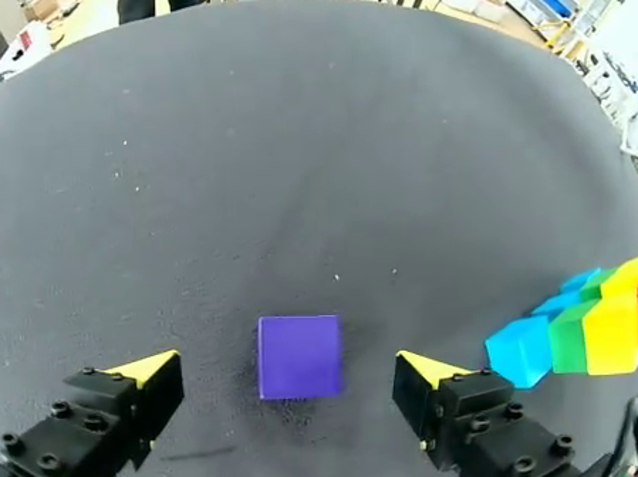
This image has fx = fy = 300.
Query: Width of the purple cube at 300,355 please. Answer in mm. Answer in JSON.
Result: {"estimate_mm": 29}
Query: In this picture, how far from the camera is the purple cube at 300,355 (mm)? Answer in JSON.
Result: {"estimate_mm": 99}
